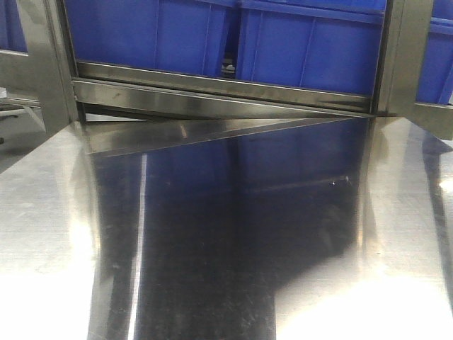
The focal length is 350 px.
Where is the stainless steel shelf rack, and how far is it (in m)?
(46, 93), 0.638 m
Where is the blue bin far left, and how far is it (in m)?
(12, 34), 0.697 m
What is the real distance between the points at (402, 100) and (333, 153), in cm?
18.0
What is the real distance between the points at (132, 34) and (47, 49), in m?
0.17
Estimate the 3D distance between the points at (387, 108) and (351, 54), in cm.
13.1
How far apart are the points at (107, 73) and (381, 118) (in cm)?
53.5
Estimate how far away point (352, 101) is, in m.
0.71
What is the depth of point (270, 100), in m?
0.69
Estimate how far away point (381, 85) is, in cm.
64.5
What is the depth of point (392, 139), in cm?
67.5
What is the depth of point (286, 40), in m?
0.69
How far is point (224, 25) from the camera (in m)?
0.71
